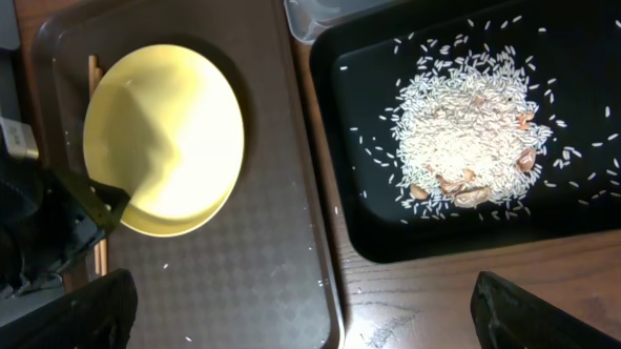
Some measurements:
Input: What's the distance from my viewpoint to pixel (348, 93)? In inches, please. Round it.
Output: ~12 in
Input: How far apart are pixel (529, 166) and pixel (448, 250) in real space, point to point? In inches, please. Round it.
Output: ~4 in
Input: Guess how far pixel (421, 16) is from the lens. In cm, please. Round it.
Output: ~28 cm
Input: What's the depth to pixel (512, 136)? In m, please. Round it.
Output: ~0.27 m
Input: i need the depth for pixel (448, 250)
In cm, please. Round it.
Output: ~28 cm
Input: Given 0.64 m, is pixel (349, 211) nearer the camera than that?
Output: yes
